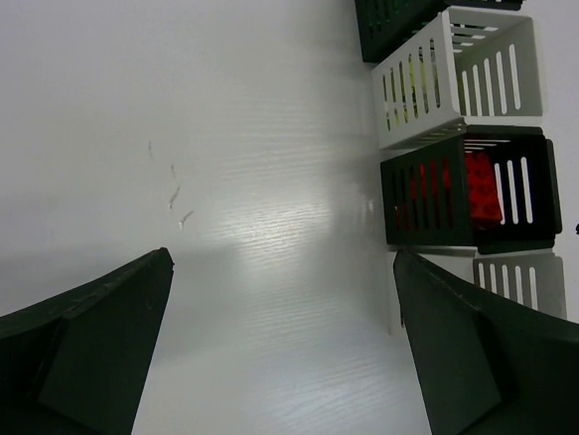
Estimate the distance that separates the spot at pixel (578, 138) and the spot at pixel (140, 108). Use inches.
18.2 inches
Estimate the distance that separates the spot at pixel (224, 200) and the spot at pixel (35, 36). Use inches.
6.9 inches
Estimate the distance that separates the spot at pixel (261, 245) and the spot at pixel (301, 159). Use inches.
3.1 inches
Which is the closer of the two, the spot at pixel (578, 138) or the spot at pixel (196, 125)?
the spot at pixel (196, 125)
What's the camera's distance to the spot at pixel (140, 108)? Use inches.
11.4 inches
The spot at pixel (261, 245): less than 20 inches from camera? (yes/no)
yes
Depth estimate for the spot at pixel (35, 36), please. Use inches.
10.7 inches
